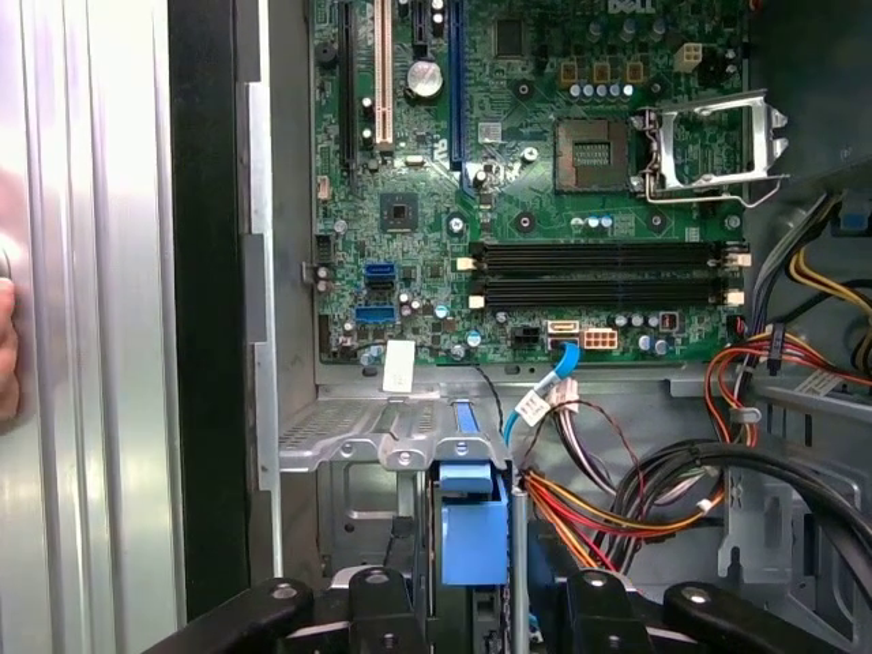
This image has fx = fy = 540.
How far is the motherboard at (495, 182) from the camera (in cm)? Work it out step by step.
Real size ≈ 21.7 cm
Endpoints: (315, 182), (705, 182)
Size in the image = 705 − 315 = 390 px
Depth = focal length × real size ÷ size in the image = 540 × 21.7 ÷ 390 = 30.0 cm
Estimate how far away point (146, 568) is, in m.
0.336
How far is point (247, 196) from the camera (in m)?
0.158
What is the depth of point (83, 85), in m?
0.325
